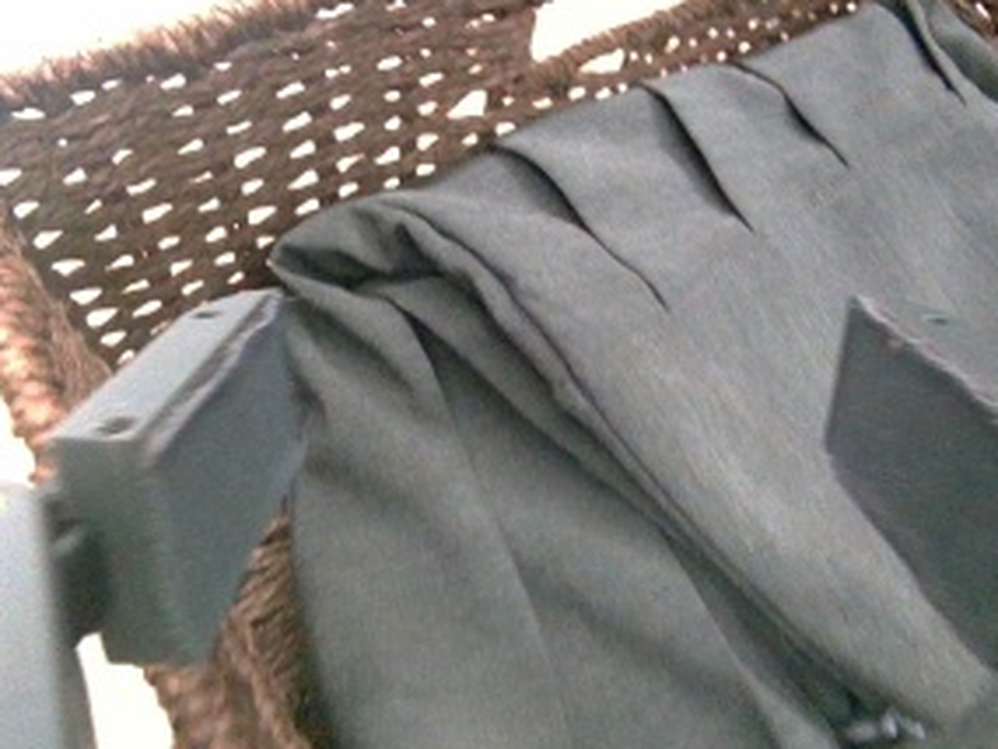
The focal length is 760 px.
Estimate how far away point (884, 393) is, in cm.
9.4
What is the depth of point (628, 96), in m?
0.254
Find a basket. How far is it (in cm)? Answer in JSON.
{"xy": [103, 180], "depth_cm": 17.6}
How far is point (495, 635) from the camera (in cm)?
17.5
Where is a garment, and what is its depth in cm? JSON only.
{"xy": [611, 589], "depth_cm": 18.6}
